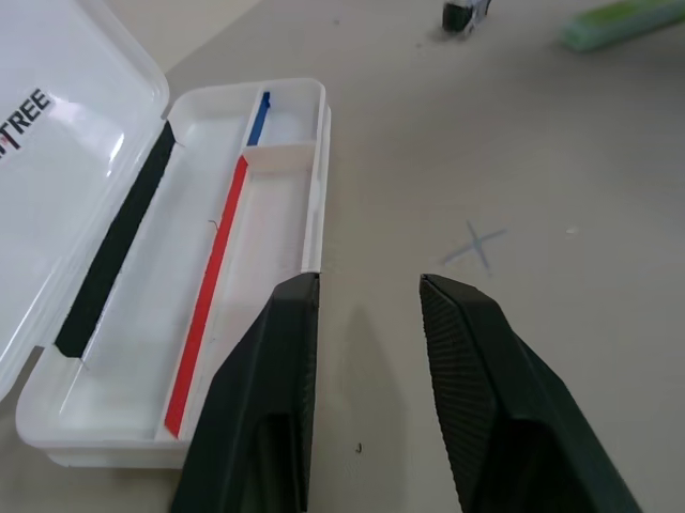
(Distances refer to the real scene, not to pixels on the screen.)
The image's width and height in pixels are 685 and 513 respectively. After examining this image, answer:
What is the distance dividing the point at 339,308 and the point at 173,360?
0.196ft

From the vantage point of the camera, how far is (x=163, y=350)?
14.7 cm

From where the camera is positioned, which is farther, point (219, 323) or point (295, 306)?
point (219, 323)

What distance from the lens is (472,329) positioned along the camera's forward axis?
0.07 metres

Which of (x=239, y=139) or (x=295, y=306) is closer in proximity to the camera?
(x=295, y=306)

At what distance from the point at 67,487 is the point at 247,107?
18.4cm

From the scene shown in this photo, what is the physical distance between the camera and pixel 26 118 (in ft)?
0.45

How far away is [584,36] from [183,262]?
0.24m

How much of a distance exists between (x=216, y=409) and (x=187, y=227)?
136mm

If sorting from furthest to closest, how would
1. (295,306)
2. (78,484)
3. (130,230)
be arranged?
(130,230), (78,484), (295,306)

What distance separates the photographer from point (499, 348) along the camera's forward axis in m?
0.07

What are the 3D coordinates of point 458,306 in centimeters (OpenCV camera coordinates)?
(2.1, 0.9, 7.7)

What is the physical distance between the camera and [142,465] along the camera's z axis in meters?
0.12

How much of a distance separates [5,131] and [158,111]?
7.4 centimetres

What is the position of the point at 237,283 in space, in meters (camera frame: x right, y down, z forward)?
(-0.040, 0.010, 0.159)

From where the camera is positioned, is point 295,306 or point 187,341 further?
point 187,341

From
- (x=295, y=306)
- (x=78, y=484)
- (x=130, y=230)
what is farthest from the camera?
(x=130, y=230)

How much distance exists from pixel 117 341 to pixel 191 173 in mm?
90

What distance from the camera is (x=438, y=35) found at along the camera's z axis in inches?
10.45

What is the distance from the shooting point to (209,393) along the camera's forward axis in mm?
64

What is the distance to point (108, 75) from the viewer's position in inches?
6.89

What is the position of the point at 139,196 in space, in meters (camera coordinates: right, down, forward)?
(-0.087, -0.027, 0.179)

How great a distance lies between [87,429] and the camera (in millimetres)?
128
